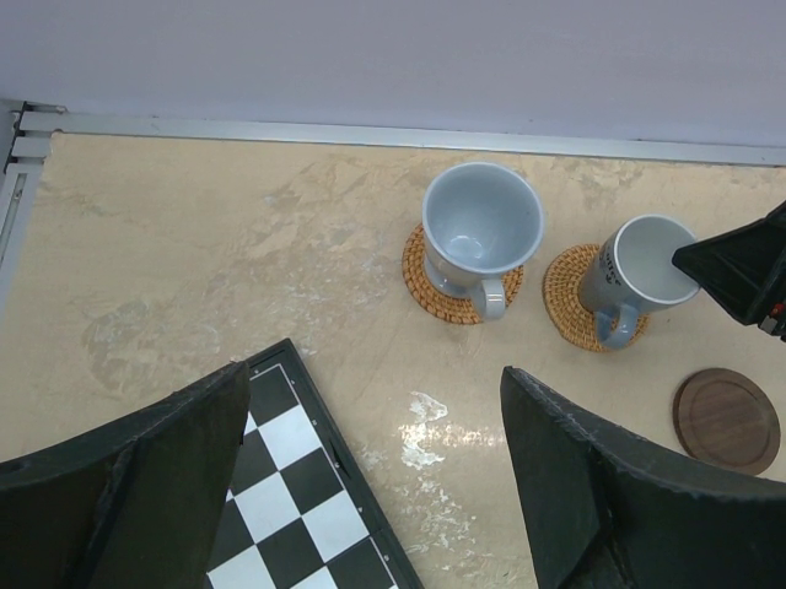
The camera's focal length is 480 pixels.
If a printed copy of the photo were rotated by 180 degrees once, where would the dark brown coaster at pixel column 727, row 426 be, right or left?
a. left
b. right
a
Moving the dark brown coaster at pixel column 727, row 426 away from the photo's centre by pushing: which side is the pusher on, left or right?
a. left
b. right
a
